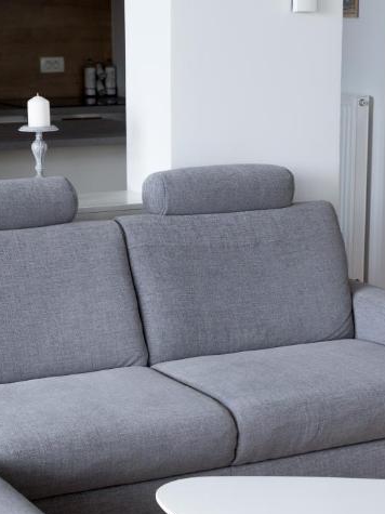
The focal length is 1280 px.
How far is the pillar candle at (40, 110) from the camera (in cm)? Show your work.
Endpoints: (38, 95), (38, 128)
Actual size ~ 9.8 cm
Apparent size = 128 - 95 = 33 px
Depth = focal length * actual size / apparent size = 1280 * 9.8 / 33 = 380.1 cm
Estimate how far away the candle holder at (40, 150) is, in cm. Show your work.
Endpoints: (37, 128), (37, 177)
Actual size ~ 14.7 cm
Apparent size = 177 - 128 = 49 px
Depth = focal length * actual size / apparent size = 1280 * 14.7 / 49 = 384.0 cm
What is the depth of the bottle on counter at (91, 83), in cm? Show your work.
Endpoints: (90, 62), (90, 104)
Actual size ~ 24.8 cm
Apparent size = 104 - 62 = 42 px
Depth = focal length * actual size / apparent size = 1280 * 24.8 / 42 = 755.8 cm
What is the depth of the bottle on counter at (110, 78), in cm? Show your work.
Endpoints: (110, 62), (111, 98)
Actual size ~ 21.5 cm
Apparent size = sqrt((111 - 110)**2 + (98 - 62)**2) = 36 px
Depth = focal length * actual size / apparent size = 1280 * 21.5 / 36 = 764.4 cm
